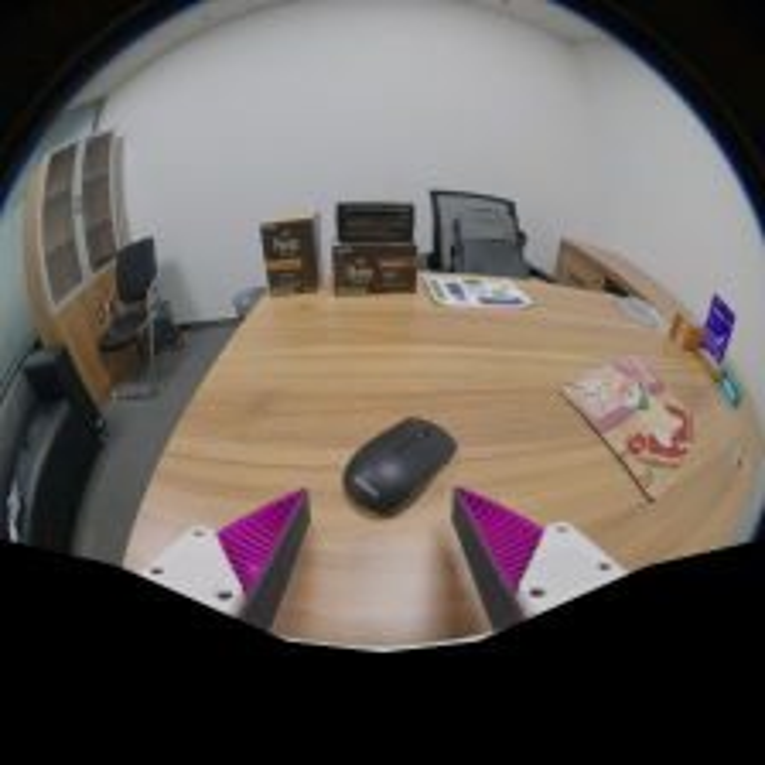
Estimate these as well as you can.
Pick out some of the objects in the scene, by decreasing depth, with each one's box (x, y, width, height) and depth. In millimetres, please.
black backpack: [451, 208, 82, 72]; 1079 mm
black office chair: [427, 191, 126, 92]; 1073 mm
white printed paper: [423, 273, 110, 34]; 541 mm
brown cardboard box: [331, 242, 86, 55]; 487 mm
brown cardboard box: [260, 212, 61, 85]; 464 mm
black computer mouse: [345, 417, 113, 99]; 220 mm

